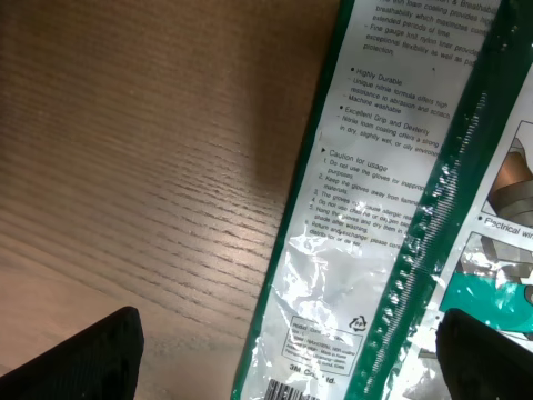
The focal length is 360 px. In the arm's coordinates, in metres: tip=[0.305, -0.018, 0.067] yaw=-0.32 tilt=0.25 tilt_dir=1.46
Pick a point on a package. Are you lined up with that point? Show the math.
Package: pixel (468, 167)
Where the gripper would land: (293, 245)
Error right in the image ~ 0.070 m
Error up in the image ~ 0.037 m
Image right, in the arm's axes = (cos(yaw), sin(yaw)) = (cos(-0.32), sin(-0.32)) = (0.949, -0.315)
Image up, in the arm's axes = (-sin(yaw), cos(yaw)) = (0.315, 0.949)
Move = error right * image right + error up * image up = 0.070 * (0.949, -0.315) + 0.037 * (0.315, 0.949) = (0.078, 0.013) m
New position = tip + move = (0.305, -0.018) + (0.078, 0.013) = (0.383, -0.005) m
Length of the move = sqrt(0.078**2 + 0.013**2) = 0.079 m
Lined up (within 0.02 m)? 0.079 >= 0.02, so no
